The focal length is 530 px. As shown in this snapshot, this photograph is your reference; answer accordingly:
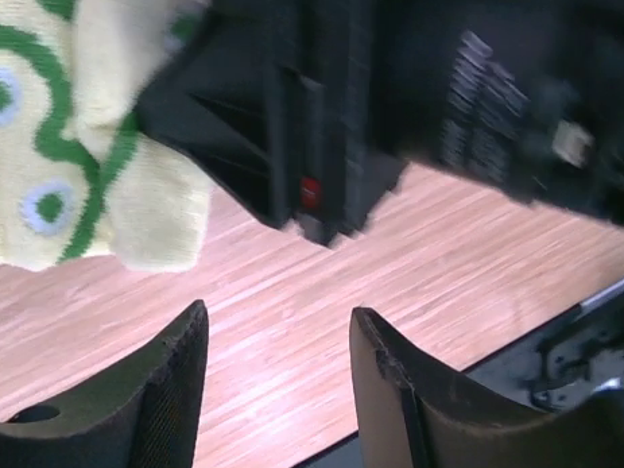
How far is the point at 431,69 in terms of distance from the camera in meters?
0.109

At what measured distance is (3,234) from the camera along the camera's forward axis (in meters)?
0.192

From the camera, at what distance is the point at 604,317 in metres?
0.378

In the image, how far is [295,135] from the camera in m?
0.135

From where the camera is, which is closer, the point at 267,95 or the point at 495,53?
the point at 495,53

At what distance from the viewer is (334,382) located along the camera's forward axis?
0.314 m

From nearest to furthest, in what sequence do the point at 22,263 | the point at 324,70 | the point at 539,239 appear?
the point at 324,70 → the point at 22,263 → the point at 539,239

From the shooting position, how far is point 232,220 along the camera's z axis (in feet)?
0.817

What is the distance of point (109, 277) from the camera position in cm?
23.4

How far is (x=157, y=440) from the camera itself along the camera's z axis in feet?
0.289

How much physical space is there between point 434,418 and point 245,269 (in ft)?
0.645

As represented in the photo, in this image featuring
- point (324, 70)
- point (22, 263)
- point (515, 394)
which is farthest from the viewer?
point (515, 394)

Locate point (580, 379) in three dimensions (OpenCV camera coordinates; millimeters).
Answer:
(201, 109, 397)

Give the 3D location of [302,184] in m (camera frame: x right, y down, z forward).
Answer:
(-0.003, -0.014, 0.145)

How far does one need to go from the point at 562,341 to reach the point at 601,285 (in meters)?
0.052

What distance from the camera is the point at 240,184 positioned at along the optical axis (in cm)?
17.3

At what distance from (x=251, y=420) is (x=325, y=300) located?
82 mm

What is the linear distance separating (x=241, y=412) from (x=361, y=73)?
23.2 cm

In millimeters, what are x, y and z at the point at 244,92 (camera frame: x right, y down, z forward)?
(-20, -41, 155)

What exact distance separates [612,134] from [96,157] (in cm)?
16.7

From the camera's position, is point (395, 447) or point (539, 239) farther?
point (539, 239)

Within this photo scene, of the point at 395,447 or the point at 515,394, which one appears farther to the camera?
the point at 515,394
